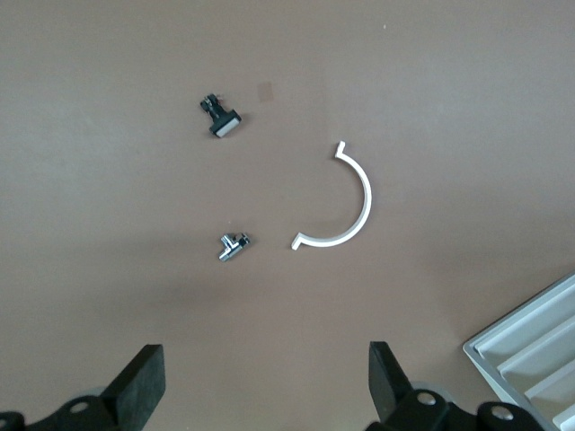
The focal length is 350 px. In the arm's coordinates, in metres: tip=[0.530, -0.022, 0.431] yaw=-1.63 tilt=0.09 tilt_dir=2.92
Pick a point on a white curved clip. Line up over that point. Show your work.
White curved clip: pixel (302, 238)
Spot straight below the gripper: (287, 211)
Offset right in the picture ~ 0.025 m
Offset up in the picture ~ -0.044 m
Picture right, in the arm's axes = (cos(yaw), sin(yaw)) = (cos(-1.63), sin(-1.63)) = (-0.059, -0.998)
Picture up, in the arm's axes = (-sin(yaw), cos(yaw)) = (0.998, -0.059)
Move = offset right * picture right + offset up * picture up = 0.025 * (-0.059, -0.998) + (-0.044) * (0.998, -0.059) = (-0.045, -0.022) m
Target = tip + move = (0.530, -0.022) + (-0.045, -0.022) = (0.485, -0.044) m
Distance to move = sqrt((-0.045)**2 + (-0.022)**2) = 0.050 m
Lined up before moving (within 0.02 m)? 0.050 >= 0.02, so no
